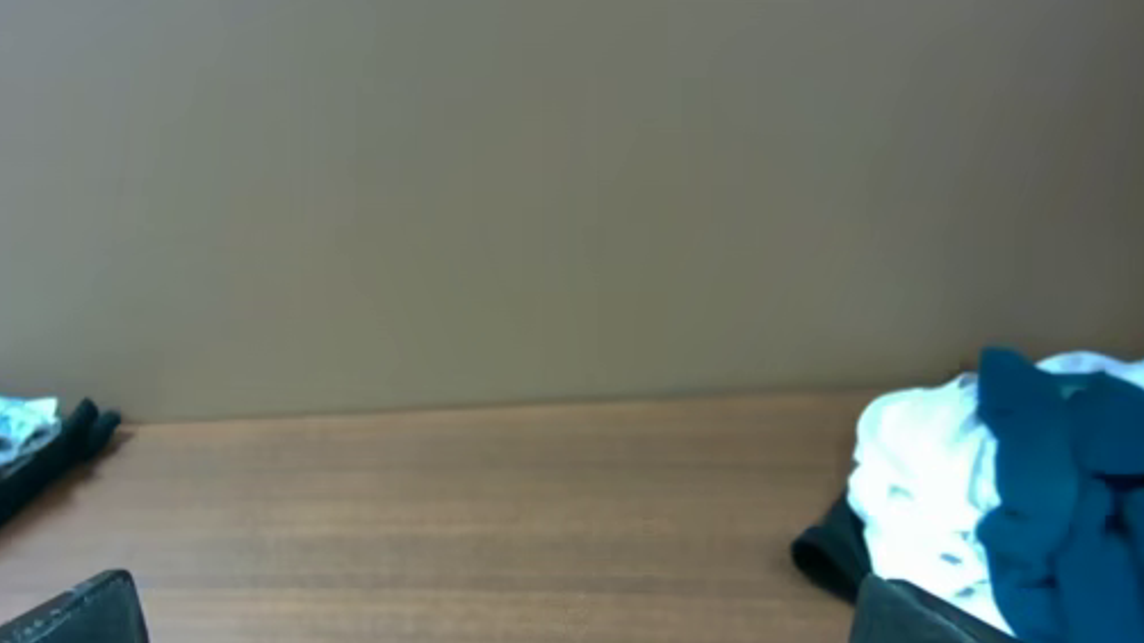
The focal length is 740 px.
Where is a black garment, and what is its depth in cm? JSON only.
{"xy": [828, 548], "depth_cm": 40.1}
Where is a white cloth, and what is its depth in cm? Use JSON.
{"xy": [924, 486], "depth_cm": 44.6}
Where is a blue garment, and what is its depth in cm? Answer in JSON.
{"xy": [1117, 532], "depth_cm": 37.1}
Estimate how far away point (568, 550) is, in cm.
46.7
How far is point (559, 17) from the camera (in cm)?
50.8
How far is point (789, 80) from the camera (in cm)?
50.7
